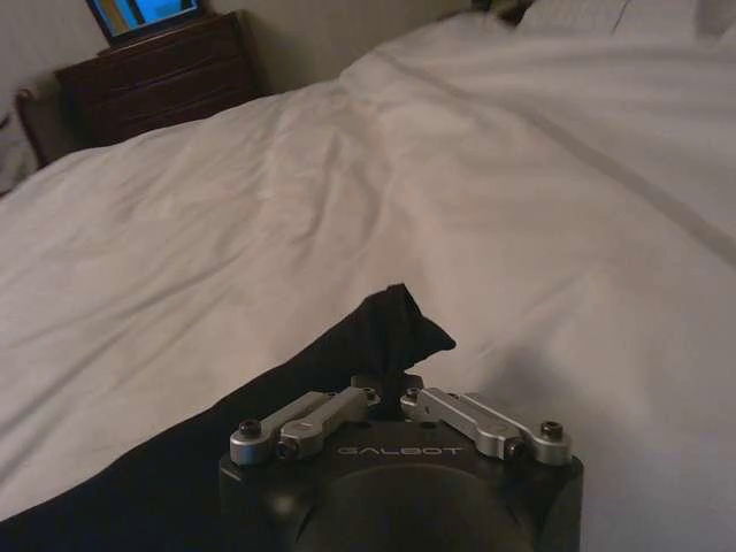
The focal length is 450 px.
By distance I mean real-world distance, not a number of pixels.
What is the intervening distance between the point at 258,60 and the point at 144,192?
2.384m

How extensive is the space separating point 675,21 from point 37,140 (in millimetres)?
3106

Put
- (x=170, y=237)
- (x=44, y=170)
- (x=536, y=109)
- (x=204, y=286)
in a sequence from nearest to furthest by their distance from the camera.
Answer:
(x=536, y=109)
(x=204, y=286)
(x=170, y=237)
(x=44, y=170)

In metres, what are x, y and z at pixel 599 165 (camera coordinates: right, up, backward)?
(0.212, 0.103, -0.401)

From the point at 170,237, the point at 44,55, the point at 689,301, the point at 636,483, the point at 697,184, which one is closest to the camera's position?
the point at 636,483

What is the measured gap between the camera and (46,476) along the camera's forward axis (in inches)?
15.91

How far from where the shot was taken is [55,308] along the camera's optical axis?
0.637 meters

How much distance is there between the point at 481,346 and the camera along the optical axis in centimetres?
34.7

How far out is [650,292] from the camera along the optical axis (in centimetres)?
28.5

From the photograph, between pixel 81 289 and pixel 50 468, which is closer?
pixel 50 468

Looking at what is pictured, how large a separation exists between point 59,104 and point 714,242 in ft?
11.325

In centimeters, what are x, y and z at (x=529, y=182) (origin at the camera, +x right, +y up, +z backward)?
(15.7, 9.2, -42.3)

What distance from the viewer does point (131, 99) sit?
9.160 feet

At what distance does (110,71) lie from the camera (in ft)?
8.853

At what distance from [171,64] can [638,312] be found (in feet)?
10.099

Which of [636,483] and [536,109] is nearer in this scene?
[636,483]

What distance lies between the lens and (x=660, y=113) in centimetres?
43.1

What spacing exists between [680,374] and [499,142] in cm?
32.0

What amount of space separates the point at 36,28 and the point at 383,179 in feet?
11.190

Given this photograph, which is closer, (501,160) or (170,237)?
(501,160)

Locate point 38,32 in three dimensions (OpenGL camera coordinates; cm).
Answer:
(-213.1, 162.6, -293.8)

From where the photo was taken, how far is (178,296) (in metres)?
0.606

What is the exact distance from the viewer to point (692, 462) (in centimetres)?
22.1
